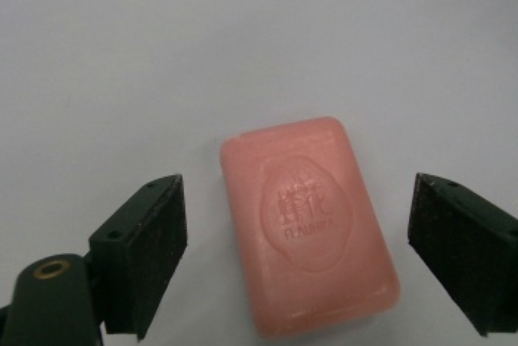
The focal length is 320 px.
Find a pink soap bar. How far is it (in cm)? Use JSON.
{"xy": [323, 281], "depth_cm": 11.0}
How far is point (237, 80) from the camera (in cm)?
16.9
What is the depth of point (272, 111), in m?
0.163
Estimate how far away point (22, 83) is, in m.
0.170
